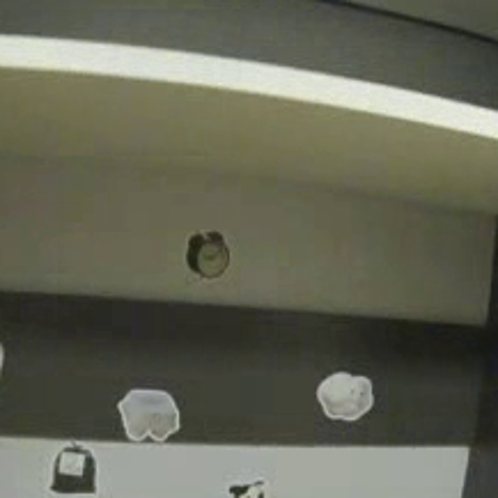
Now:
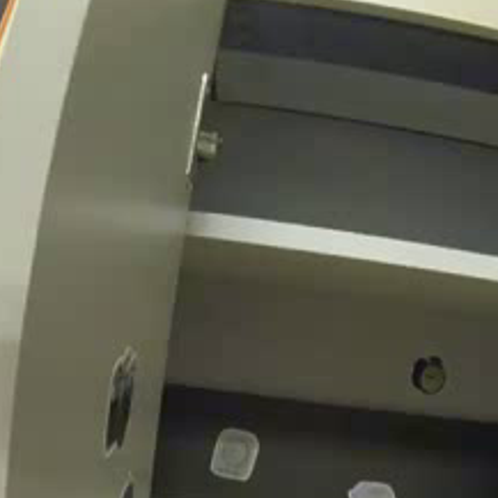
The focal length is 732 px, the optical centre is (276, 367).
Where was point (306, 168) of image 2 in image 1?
[47, 20]
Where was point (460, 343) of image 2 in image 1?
[242, 214]
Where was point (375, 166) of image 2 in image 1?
[131, 13]
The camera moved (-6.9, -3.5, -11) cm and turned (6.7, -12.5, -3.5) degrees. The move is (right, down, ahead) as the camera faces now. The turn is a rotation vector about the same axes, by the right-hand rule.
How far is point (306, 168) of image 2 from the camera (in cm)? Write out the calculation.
In image 1: (47, 20)
Lens distortion: too large to triangulate
Depth by eye ≈ 61.9 cm
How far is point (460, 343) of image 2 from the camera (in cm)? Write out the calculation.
In image 1: (242, 214)
Lens distortion: too large to triangulate
Depth by eye ≈ 64.6 cm
